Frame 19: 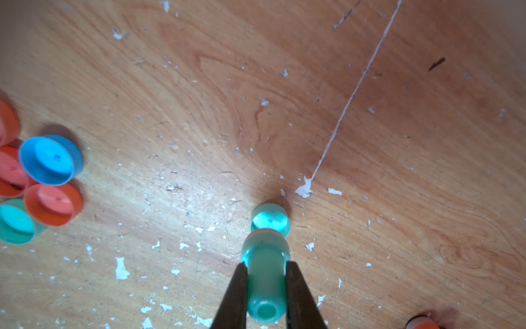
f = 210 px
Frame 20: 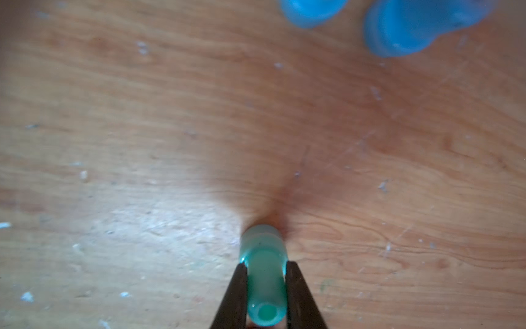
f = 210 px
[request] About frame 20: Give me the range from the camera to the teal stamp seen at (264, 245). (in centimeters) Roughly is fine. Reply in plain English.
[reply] The depth is 10 centimetres.
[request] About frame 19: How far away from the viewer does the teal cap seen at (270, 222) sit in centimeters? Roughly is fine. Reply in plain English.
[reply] Around 13 centimetres.
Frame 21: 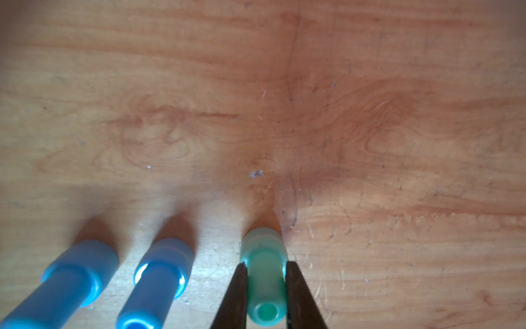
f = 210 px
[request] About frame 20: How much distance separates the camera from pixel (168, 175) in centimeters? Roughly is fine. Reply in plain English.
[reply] About 10 centimetres.
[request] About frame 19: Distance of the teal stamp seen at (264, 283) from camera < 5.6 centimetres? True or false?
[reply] False.
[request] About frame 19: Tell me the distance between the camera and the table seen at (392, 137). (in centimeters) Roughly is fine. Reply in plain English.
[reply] Somewhere near 12 centimetres.
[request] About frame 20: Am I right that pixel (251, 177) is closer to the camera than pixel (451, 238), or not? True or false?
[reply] True.
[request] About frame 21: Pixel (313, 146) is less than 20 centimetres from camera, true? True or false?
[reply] True.
